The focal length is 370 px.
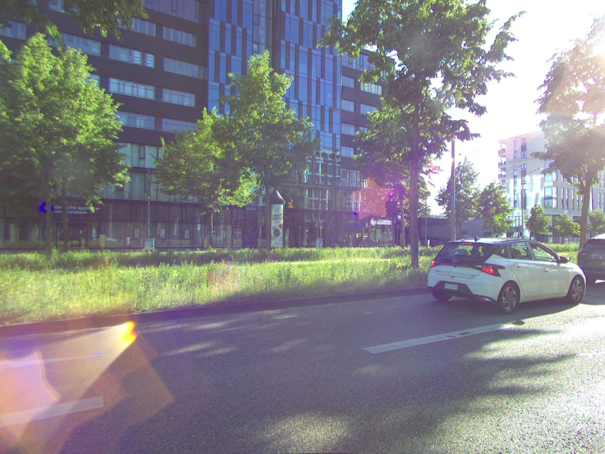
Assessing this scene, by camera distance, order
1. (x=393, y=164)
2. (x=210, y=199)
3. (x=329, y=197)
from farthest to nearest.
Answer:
(x=329, y=197)
(x=210, y=199)
(x=393, y=164)

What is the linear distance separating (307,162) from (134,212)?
27114mm

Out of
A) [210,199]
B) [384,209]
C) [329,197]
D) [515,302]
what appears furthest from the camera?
[329,197]

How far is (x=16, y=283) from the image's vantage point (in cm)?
656

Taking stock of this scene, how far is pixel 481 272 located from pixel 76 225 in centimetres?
4418

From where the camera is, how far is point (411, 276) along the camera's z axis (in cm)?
980

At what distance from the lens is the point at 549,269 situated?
781 centimetres

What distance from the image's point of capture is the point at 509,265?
7.16 metres

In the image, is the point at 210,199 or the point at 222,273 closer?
the point at 222,273

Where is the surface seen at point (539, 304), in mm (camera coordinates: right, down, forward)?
(5065, 1587, 7749)

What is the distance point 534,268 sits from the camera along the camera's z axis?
754 centimetres

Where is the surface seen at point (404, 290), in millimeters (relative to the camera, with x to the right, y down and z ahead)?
(2524, 1512, 9073)

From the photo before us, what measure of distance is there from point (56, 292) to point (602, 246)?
13.9m

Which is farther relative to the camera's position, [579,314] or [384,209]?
[384,209]

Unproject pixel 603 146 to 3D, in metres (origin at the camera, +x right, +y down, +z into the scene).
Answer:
(11.73, -3.01, 14.05)

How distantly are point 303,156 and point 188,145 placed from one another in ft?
39.4

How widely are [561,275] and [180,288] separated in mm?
8190

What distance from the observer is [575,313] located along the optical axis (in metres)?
6.89

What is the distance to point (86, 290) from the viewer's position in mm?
7032

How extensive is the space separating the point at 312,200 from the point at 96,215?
2922 cm

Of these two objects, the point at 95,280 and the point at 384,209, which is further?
the point at 384,209

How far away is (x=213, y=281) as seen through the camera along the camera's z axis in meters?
8.16

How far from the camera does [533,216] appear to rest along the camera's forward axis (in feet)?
172
